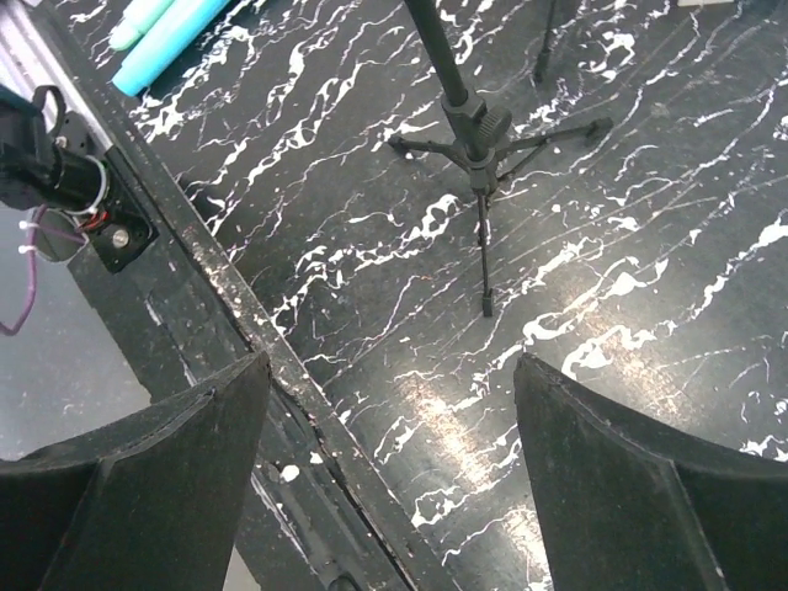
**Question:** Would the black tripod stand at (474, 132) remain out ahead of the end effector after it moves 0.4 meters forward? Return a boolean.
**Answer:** False

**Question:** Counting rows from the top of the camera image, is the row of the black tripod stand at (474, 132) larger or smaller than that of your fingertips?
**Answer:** Smaller.

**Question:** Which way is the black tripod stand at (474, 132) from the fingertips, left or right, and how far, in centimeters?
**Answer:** Right 4.8 centimeters.

